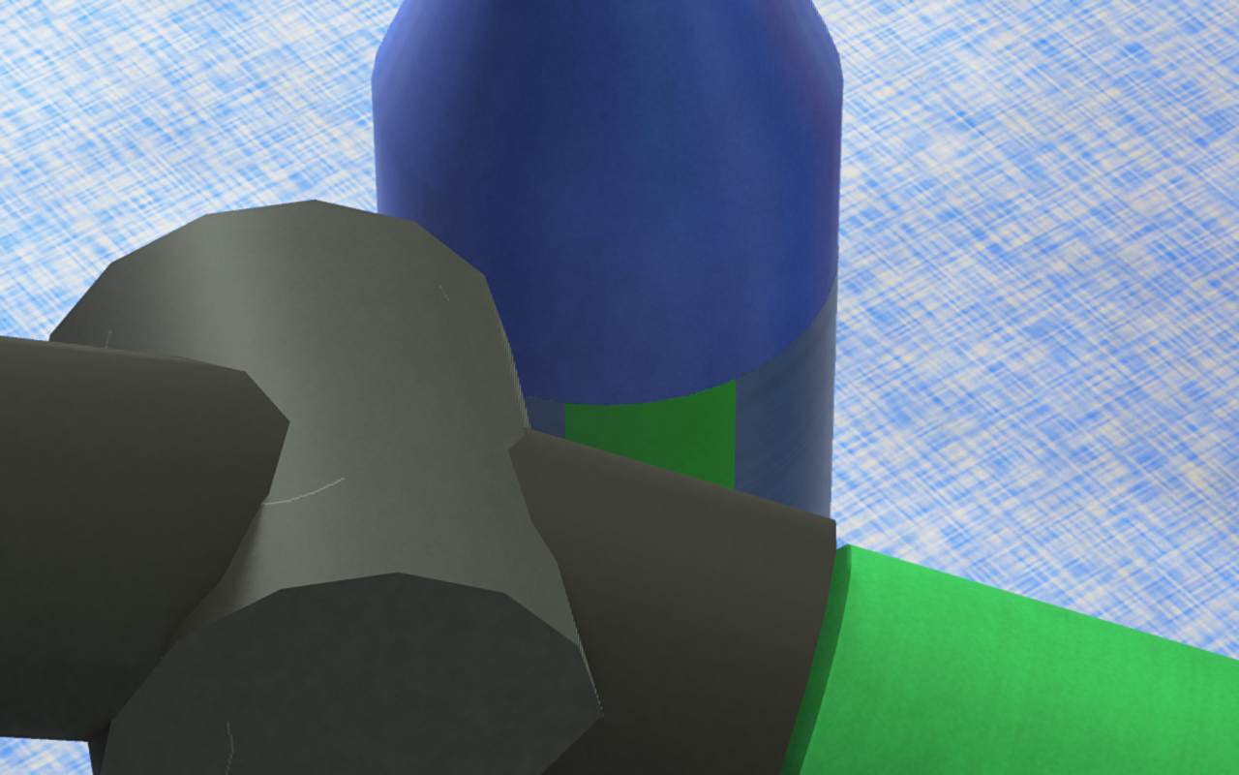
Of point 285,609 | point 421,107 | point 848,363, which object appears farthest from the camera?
point 848,363

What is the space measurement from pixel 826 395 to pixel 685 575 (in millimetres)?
157

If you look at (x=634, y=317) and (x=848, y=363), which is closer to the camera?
(x=634, y=317)

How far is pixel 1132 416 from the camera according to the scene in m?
1.10

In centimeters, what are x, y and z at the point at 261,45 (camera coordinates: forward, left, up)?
(118.8, 7.7, 7.3)

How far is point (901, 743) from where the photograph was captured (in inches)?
30.41

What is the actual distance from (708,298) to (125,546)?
6.60 inches

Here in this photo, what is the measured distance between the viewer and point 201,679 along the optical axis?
2.455ft

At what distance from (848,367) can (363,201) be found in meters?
0.11

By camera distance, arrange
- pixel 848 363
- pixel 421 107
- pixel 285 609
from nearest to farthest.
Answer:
1. pixel 285 609
2. pixel 421 107
3. pixel 848 363

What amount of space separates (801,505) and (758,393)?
37mm

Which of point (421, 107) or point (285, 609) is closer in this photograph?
point (285, 609)

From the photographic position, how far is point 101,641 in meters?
0.74

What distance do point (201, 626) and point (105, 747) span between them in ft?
0.08

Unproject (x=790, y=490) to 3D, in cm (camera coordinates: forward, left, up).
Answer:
(92.3, -2.8, -1.7)

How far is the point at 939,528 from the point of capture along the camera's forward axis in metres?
1.08

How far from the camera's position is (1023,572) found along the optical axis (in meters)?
1.07

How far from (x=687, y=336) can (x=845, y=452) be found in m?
0.22

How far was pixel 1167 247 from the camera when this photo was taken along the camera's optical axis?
1.14 metres

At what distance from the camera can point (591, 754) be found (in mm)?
771

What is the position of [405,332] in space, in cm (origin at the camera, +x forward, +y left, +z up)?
(78.1, 3.0, 0.8)

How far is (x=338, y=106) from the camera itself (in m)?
1.17

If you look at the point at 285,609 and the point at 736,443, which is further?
the point at 736,443
